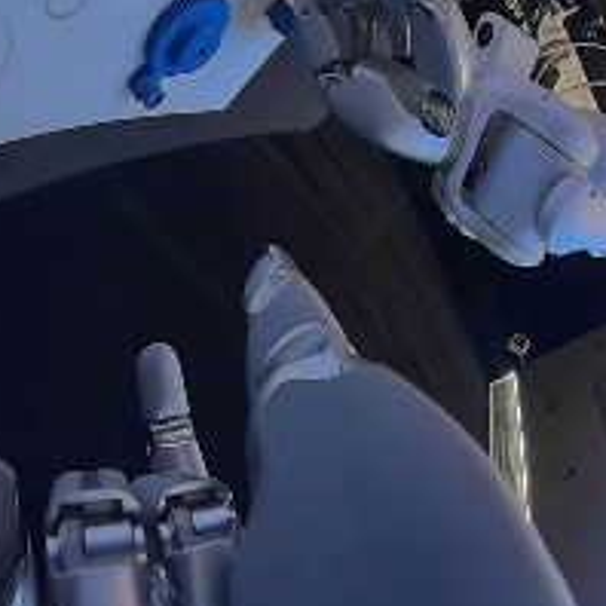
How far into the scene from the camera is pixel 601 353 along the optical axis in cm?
206.4

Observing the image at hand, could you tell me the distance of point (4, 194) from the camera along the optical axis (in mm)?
243

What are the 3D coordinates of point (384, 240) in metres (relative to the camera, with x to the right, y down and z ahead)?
(0.404, -0.259, 2.073)

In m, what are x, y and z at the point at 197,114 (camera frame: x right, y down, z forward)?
(-0.104, -0.157, 0.407)

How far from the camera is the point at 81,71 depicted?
218 mm

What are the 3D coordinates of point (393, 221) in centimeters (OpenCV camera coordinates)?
(48.2, -35.9, 222.0)

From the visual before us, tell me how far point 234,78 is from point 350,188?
1.507 m

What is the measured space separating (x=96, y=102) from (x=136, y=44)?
1.71 inches

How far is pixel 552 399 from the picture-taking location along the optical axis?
2.061 m

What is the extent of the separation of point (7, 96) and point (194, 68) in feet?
0.418

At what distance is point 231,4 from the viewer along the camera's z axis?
0.912ft

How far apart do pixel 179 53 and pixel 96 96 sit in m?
0.059

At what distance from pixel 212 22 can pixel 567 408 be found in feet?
7.548

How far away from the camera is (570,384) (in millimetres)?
2047

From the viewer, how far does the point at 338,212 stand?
170.4cm

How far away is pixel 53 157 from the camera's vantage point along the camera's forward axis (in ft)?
0.880

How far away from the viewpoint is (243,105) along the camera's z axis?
0.474 metres
